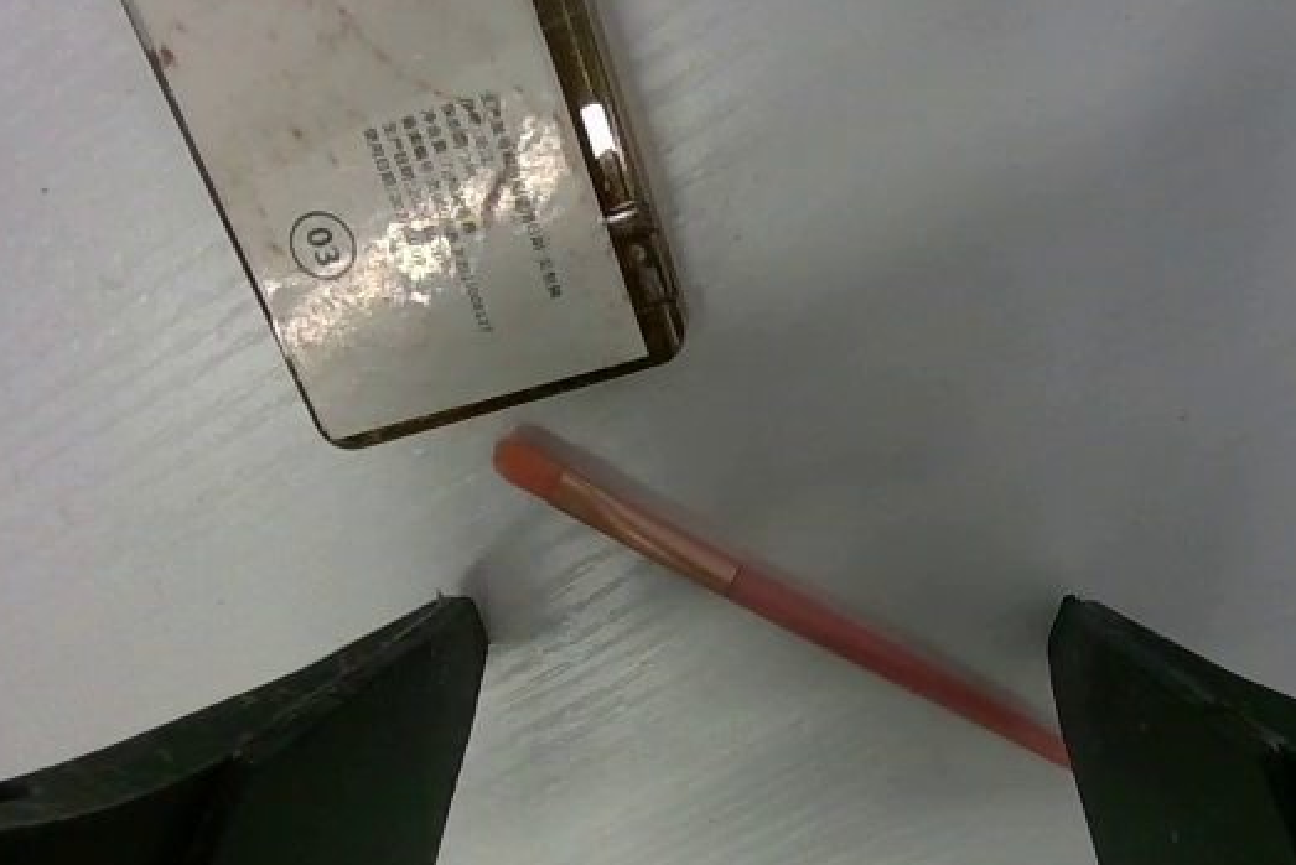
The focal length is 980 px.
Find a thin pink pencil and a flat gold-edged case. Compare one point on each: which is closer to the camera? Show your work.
Thin pink pencil: at (625, 524), depth ≈ 14.1 cm
Flat gold-edged case: at (400, 167), depth ≈ 11.8 cm
Comparison: 11.8 < 14.1
Closer to the camera: flat gold-edged case
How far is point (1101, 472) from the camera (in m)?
0.14
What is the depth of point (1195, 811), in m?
0.10
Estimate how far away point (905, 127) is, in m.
0.12
